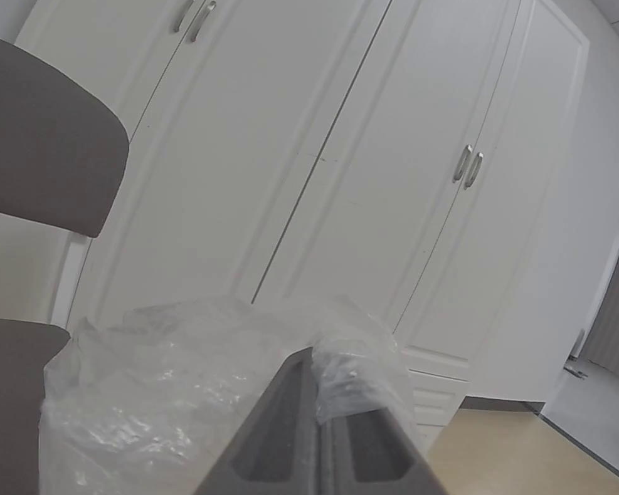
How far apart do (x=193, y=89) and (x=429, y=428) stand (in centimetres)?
122.3

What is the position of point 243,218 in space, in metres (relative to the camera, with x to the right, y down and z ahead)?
(-0.149, -0.062, 0.725)

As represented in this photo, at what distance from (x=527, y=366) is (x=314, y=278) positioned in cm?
195.3

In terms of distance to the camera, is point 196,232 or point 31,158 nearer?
point 31,158

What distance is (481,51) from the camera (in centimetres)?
74.8

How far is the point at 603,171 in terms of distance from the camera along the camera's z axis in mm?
1705

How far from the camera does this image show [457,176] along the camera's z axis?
0.820m

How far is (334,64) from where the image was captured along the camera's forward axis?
678mm

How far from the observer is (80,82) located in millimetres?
567

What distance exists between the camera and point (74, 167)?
0.393 metres

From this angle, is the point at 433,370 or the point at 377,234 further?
the point at 433,370

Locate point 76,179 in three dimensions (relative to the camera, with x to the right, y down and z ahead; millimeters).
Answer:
(-337, -86, 401)

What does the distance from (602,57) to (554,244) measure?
1.406 metres

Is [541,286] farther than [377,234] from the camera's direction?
Yes

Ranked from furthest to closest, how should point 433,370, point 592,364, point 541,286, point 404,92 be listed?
point 592,364 > point 541,286 > point 433,370 > point 404,92

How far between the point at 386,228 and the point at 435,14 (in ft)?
1.968

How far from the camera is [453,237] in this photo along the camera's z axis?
864 millimetres

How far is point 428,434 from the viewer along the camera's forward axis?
1.015m

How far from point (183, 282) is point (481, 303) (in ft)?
2.813

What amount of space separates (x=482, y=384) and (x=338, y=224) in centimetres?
169.2

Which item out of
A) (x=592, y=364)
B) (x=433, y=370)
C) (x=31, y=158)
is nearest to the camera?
(x=31, y=158)

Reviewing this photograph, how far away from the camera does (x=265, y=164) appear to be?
0.704 metres

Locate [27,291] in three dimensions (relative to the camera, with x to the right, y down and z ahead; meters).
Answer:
(-0.686, 0.133, 0.653)
